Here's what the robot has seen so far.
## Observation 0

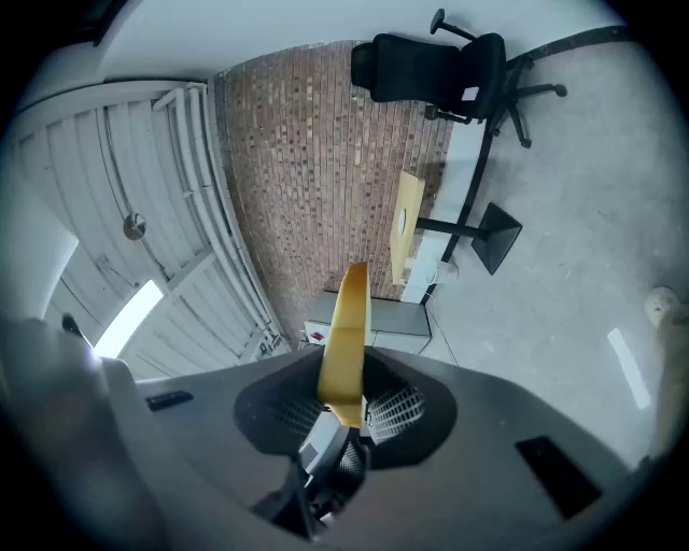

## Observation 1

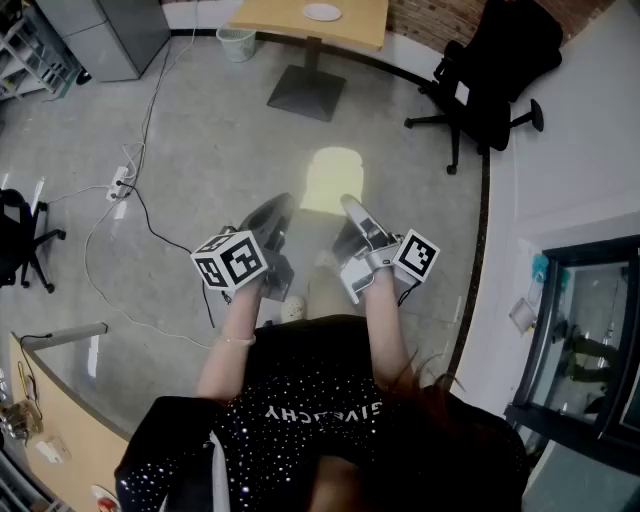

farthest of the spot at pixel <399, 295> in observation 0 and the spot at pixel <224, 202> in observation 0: spot at pixel <399, 295> in observation 0
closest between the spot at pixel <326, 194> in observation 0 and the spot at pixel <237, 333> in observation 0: spot at pixel <326, 194> in observation 0
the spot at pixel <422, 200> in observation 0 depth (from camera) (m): 1.38
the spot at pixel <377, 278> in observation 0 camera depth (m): 2.10
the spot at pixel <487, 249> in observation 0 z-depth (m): 1.01
